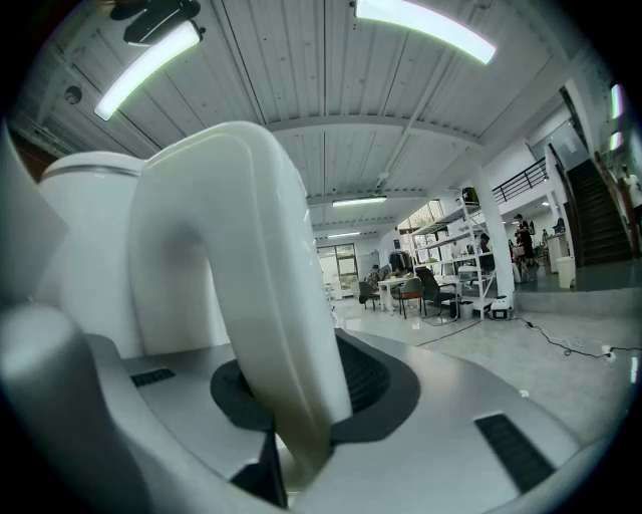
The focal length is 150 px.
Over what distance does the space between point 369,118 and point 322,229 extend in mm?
3441

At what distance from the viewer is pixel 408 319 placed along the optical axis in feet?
8.67

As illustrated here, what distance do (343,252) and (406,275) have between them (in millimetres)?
2428

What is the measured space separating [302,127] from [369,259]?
458.1cm

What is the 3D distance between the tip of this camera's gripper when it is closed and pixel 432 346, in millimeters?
2258

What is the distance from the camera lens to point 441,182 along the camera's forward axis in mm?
2760

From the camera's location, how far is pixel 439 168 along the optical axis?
8.090 feet

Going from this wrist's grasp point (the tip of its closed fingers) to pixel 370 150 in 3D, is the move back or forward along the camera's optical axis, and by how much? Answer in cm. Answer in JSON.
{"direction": "forward", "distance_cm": 201.9}

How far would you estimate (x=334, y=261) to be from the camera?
17.463 ft

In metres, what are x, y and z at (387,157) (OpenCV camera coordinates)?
(1.212, -1.742, 2.273)

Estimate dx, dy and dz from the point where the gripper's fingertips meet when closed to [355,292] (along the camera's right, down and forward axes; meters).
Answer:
(1.278, 1.257, 5.029)

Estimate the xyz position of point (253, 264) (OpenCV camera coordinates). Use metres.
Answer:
(-0.028, 0.004, 0.060)

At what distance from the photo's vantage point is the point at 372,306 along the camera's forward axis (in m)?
4.34

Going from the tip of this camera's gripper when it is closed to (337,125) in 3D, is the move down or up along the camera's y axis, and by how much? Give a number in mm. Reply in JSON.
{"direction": "up", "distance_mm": 1589}

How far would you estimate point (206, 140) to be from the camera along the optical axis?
58mm

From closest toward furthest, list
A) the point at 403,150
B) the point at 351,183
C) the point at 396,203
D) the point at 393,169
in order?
1. the point at 403,150
2. the point at 393,169
3. the point at 351,183
4. the point at 396,203

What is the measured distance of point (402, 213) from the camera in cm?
453.0

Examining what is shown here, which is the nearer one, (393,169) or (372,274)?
(393,169)

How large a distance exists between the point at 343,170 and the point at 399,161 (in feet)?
3.58

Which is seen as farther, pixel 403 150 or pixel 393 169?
pixel 393 169

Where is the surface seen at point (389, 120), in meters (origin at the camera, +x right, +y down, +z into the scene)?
(0.897, -1.714, 1.446)

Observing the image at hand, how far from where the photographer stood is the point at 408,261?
4513 mm

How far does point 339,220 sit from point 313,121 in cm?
346.1

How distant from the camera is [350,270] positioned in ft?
17.24

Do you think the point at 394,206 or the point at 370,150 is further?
the point at 394,206

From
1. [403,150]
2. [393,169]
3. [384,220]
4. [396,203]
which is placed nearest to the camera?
[403,150]

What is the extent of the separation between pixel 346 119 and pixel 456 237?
106.29 inches
